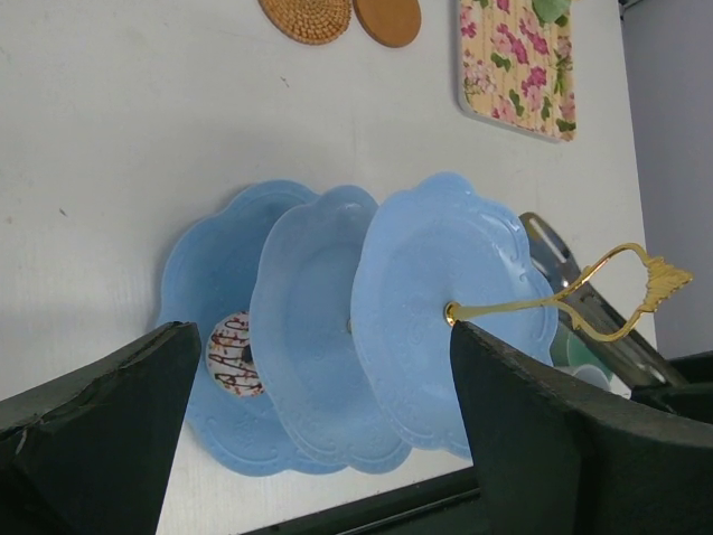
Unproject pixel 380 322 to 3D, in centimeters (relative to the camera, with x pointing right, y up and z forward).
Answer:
(1.1, -2.7, 24.1)

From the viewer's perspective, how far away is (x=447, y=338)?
267 millimetres

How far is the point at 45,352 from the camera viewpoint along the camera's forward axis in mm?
331

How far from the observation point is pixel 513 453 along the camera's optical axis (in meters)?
0.102

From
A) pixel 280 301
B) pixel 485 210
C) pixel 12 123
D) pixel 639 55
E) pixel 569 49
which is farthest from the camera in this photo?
pixel 639 55

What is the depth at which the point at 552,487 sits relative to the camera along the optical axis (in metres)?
0.085

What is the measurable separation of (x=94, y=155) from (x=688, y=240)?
2.699 ft

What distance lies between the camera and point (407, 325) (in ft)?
0.831

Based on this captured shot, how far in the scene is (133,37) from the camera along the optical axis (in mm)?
384

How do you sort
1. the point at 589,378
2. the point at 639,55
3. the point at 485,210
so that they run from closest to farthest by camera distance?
the point at 485,210
the point at 589,378
the point at 639,55

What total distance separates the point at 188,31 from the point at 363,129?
18.6 centimetres

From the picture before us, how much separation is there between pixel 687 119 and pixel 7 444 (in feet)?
3.056

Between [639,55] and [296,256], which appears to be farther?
[639,55]

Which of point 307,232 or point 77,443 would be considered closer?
point 77,443

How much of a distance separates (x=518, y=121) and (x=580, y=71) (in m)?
0.177

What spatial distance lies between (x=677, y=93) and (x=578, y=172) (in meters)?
0.250

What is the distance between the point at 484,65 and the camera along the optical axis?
23.81 inches

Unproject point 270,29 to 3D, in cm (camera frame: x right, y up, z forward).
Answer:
(-8.1, 22.3, 45.2)

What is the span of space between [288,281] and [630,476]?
26.8cm

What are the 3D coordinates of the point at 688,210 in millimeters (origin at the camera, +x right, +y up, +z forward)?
(508, 86, 772)

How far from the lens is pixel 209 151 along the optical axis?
0.410 m

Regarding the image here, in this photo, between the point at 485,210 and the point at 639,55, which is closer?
the point at 485,210

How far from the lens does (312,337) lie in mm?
322
